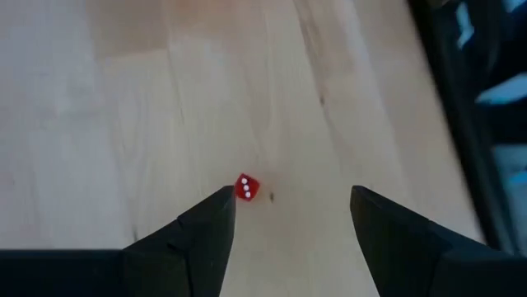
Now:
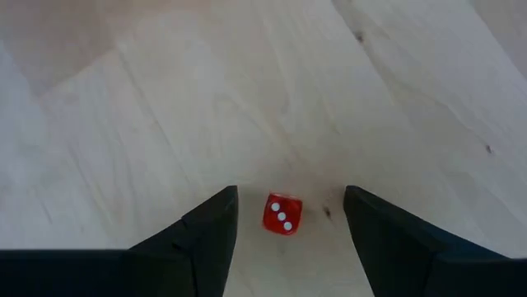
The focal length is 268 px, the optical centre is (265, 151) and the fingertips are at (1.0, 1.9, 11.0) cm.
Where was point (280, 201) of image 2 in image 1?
[247, 178]
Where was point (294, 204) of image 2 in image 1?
[254, 182]
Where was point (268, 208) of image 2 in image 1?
[239, 181]
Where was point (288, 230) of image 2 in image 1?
[248, 197]
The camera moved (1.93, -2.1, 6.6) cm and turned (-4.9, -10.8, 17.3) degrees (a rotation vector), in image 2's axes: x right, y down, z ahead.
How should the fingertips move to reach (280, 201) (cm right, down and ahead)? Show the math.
Same point in image 1: (247, 178)
Lens distortion: small
Corrected for the turn = (247, 178) rotated by (4.9, 10.8, -17.3) degrees = (302, 152)
Parallax in y = 152 - 201 = -49 px
Pixels from centre = 152 - 151 = 1 px
Depth = (focal length * move down - pixels from centre * move ahead) / parallax = (268 * (-2.1) - 1 * 6.6) / (-49) = (-562.8 - 6.6) / (-49) = -569.4 / (-49) = 11.6 cm
Right of the camera = (x - centre x) * depth / focal length = (280 - 265) * 11.6 / 268 = 0.6 cm
Down from the camera = (y - centre y) * depth / focal length = (201 - 151) * 11.6 / 268 = 2.2 cm
From the fingertips = (right, down, depth) - fingertips = (0.6, 2.2, 11.6) - (1.0, 1.9, 11.0) = (-0.4, 0.3, 0.6) cm
Between the fingers? maybe
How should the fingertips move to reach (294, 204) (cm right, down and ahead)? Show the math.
Same point in image 1: (254, 182)
Lens distortion: small
Corrected for the turn = (254, 182) rotated by (4.9, 10.8, -17.3) degrees = (310, 154)
Parallax in y = 154 - 204 = -50 px
Pixels from centre = 154 - 151 = 3 px
Depth = (focal length * move down - pixels from centre * move ahead) / parallax = (268 * (-2.1) - 3 * 6.6) / (-50) = (-562.8 - 19.8) / (-50) = -582.6 / (-50) = 11.7 cm
Right of the camera = (x - centre x) * depth / focal length = (294 - 265) * 11.7 / 268 = 1.3 cm
Down from the camera = (y - centre y) * depth / focal length = (204 - 151) * 11.7 / 268 = 2.3 cm
From the fingertips = (right, down, depth) - fingertips = (1.3, 2.3, 11.7) - (1.0, 1.9, 11.0) = (0.3, 0.4, 0.7) cm
Between the fingers? maybe
